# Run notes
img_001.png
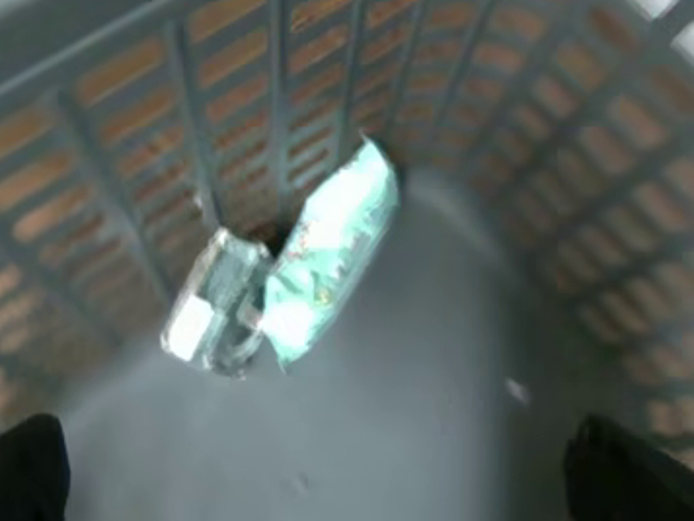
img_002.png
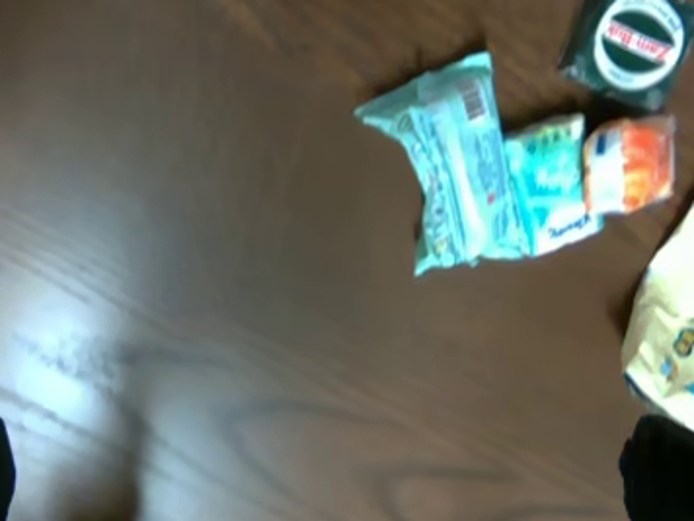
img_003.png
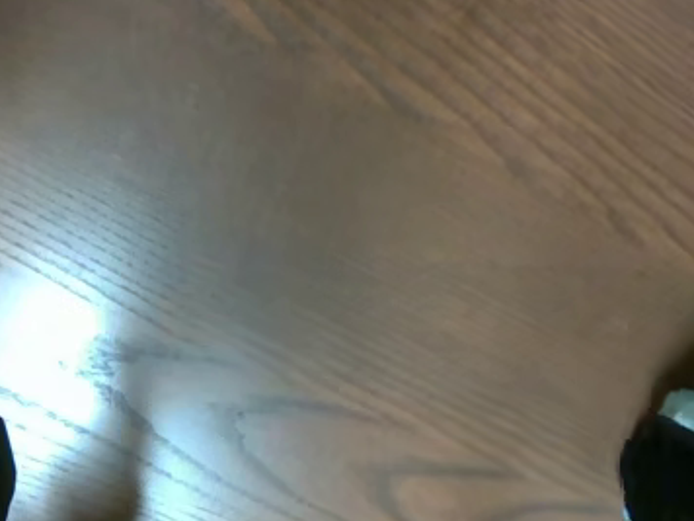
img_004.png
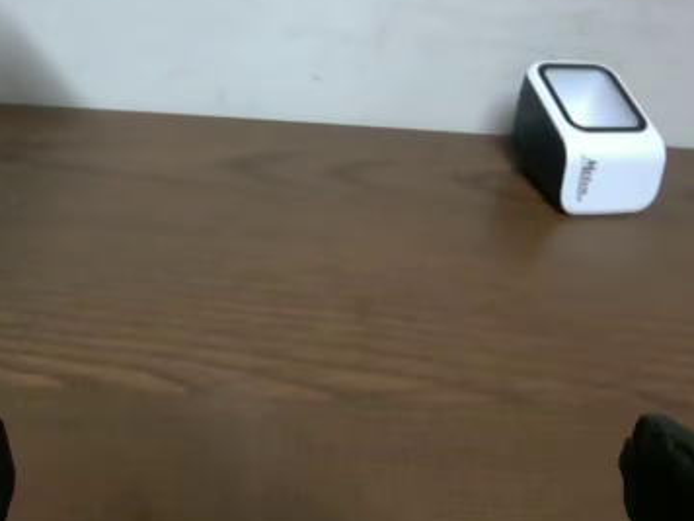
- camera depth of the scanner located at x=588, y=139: 48.1 cm
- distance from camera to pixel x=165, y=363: 33.4 cm
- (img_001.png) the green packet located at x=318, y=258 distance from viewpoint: 32.5 cm
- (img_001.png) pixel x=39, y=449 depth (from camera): 8.4 cm
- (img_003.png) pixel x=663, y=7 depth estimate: 40.4 cm
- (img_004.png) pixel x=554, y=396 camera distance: 34.9 cm
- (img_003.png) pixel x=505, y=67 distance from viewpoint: 38.9 cm
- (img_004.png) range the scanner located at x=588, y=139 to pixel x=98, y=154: 39.1 cm
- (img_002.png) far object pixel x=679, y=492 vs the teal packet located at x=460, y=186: the teal packet located at x=460, y=186
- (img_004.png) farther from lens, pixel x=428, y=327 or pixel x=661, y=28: pixel x=661, y=28
